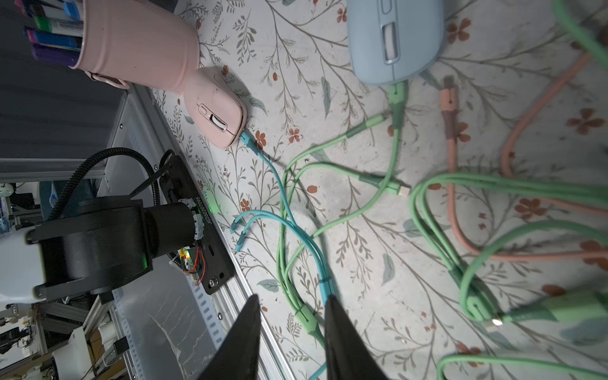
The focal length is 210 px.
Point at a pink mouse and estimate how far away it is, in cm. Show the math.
Position in the image: (216, 108)
Endpoints: (189, 75), (237, 137)
Apparent size = √((237 - 189)² + (137 - 75)²) = 78 px
Real size ≈ 9.1 cm
Depth = focal length · real size / apparent size = 210 · 9.1 / 78 = 24.5 cm
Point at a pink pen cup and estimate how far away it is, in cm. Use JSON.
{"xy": [140, 45], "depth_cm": 23.5}
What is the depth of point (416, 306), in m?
0.168
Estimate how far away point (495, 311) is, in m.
0.137
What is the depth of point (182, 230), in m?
0.282
